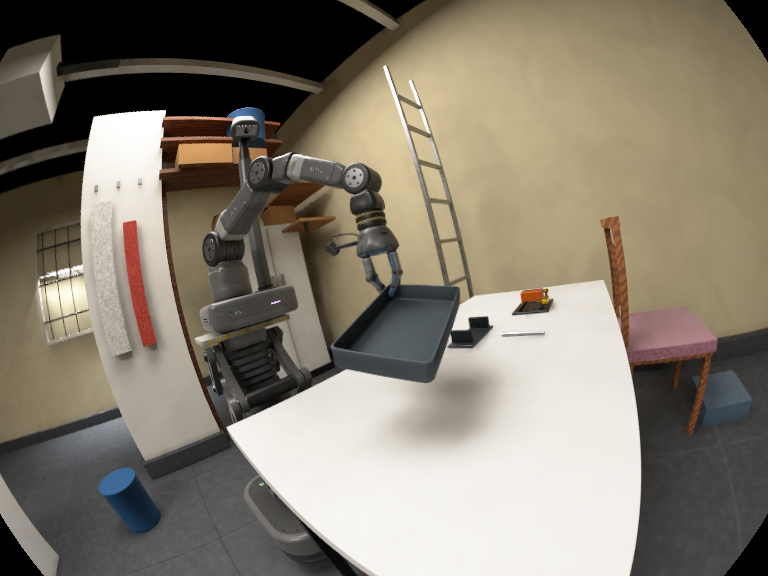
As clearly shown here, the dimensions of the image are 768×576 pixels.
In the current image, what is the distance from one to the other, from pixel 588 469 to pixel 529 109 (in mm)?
1916

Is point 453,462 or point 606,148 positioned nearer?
point 453,462

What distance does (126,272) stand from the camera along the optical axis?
1.142 meters

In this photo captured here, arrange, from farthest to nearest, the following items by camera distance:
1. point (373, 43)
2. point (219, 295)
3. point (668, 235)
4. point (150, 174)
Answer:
1. point (373, 43)
2. point (150, 174)
3. point (668, 235)
4. point (219, 295)

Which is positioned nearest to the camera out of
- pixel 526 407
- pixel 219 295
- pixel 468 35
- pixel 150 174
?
pixel 526 407

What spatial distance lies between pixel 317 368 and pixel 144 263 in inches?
77.74

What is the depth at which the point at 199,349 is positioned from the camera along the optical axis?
2945 millimetres

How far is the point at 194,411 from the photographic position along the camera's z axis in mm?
1356

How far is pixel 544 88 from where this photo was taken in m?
1.182

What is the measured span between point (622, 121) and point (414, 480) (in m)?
1.963

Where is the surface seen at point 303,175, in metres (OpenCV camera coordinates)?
(-0.174, -0.243, 0.529)

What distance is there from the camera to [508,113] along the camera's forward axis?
140.6 centimetres

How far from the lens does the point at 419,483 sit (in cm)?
23.4

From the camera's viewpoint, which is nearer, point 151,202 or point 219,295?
point 219,295

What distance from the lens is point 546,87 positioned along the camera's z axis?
1170mm

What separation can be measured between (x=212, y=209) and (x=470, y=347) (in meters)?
3.996

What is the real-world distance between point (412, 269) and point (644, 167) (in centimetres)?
192.4

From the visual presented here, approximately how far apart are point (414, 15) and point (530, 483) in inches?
118.16

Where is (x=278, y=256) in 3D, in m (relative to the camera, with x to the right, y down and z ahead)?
(-1.068, -0.319, 2.565)

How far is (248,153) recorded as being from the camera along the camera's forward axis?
0.834 meters

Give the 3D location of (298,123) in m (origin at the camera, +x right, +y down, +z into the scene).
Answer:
(-1.105, -2.126, 2.901)

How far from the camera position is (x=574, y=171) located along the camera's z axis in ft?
4.078

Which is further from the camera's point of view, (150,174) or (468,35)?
(468,35)
